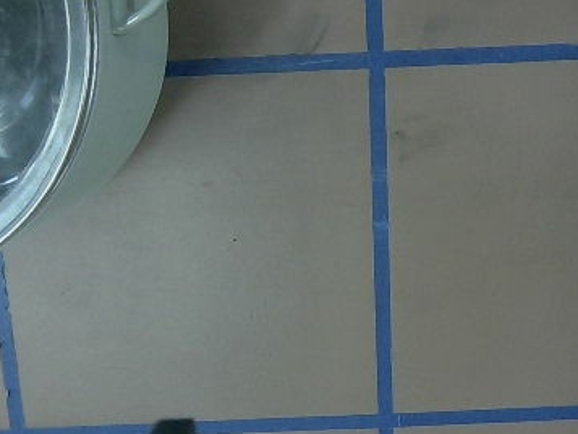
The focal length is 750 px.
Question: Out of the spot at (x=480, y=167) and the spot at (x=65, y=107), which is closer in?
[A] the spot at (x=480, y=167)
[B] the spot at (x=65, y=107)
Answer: B

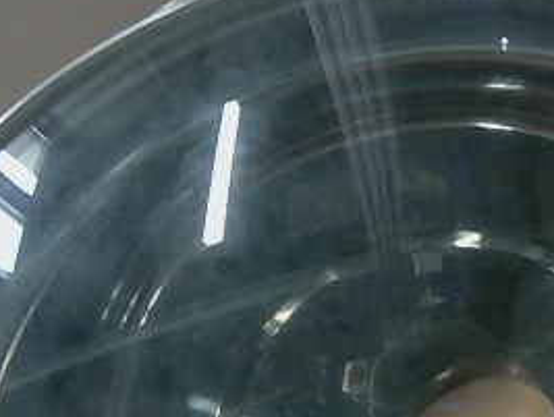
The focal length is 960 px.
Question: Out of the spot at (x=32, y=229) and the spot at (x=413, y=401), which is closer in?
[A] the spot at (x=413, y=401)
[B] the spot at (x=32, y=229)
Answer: B

